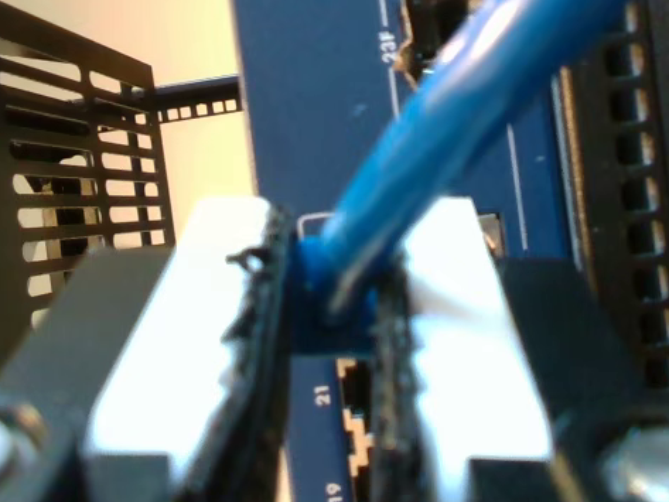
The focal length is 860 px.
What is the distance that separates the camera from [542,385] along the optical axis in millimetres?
71

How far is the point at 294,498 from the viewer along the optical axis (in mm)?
130

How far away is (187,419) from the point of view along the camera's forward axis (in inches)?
2.68

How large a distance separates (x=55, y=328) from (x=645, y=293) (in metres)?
0.073

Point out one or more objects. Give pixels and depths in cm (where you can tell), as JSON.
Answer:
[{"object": "cable", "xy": [529, 13]}, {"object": "blue switch", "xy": [304, 54], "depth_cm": 12.7}]

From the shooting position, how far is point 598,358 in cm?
7.5

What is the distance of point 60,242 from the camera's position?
41.4 centimetres

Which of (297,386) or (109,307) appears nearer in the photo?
(109,307)

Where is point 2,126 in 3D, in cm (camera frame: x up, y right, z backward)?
(5.3, -14.2, -37.4)

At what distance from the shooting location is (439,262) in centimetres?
9.1

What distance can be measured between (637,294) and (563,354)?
0.135 ft

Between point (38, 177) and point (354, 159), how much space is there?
0.310 meters

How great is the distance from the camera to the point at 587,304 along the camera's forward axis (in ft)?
0.275

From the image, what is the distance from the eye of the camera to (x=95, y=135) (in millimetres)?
483

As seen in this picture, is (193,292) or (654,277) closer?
(193,292)

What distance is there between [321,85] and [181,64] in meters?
2.410

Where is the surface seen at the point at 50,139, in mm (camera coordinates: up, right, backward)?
(54, -138, -422)

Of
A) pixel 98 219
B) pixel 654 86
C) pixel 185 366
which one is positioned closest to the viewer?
pixel 185 366
